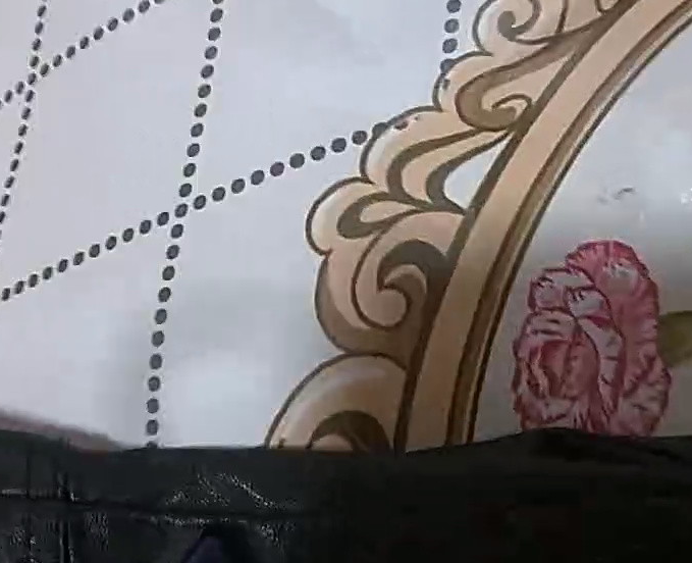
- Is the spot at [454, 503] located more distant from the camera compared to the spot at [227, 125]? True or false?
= false
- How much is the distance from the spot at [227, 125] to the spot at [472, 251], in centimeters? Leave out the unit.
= 6.0
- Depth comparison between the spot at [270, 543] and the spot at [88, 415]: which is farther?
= spot at [88, 415]
